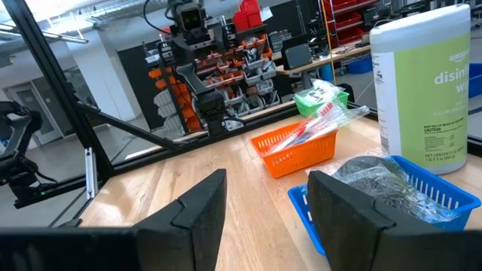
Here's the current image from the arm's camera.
the blue basket at (x=461, y=202) forward offset from the jaw tips along the gripper's pointing direction:
4 inches
offset from gripper axis to the blue basket at (x=461, y=202):
right by 8 inches and down by 3 inches
